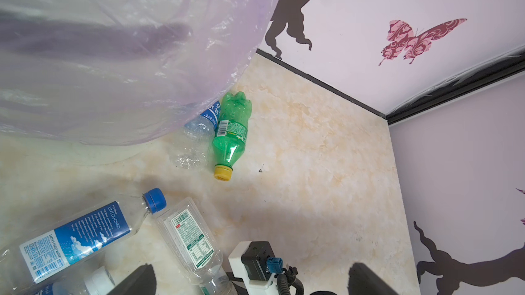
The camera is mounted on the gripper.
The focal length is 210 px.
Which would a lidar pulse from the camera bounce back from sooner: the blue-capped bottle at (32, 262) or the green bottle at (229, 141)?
the blue-capped bottle
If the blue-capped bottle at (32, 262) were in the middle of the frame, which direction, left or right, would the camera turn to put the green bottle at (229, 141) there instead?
right
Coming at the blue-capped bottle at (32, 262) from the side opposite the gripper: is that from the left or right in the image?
left
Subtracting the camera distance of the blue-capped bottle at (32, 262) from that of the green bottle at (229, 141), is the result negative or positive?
positive
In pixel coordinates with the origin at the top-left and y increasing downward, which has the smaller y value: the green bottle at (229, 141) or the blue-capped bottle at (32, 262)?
the green bottle
